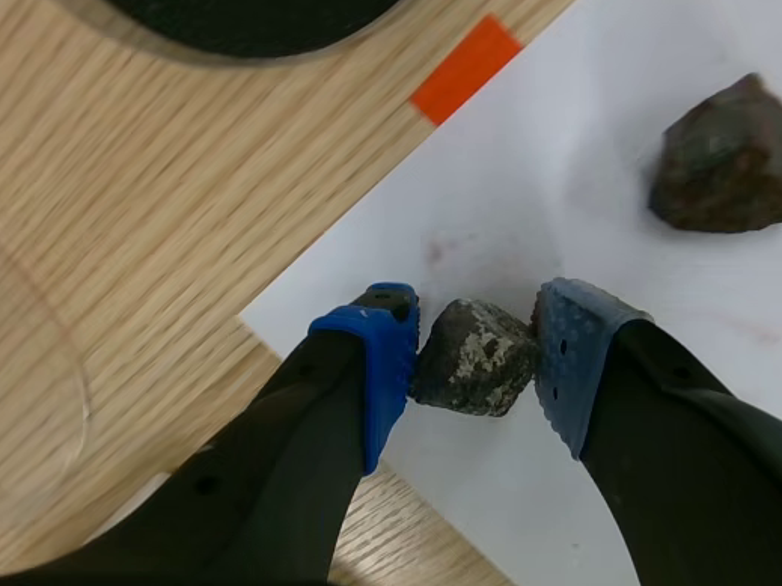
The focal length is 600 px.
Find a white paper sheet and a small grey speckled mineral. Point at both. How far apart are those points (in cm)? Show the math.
White paper sheet: pixel (522, 193), depth: about 11.1 cm
Small grey speckled mineral: pixel (478, 356), depth: about 11.3 cm
Offset across the image: about 3.2 cm
Depth offset = 11.3 - 11.1 = 0.2 cm
Distance = sqrt(offset across the image^2 + depth offset^2) = sqrt(3.2^2 + 0.2^2) = 3.2 cm
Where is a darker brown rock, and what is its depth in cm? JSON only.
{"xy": [743, 167], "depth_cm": 8.6}
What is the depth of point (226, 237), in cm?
12.1
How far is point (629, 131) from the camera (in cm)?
10.5
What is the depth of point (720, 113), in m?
0.09
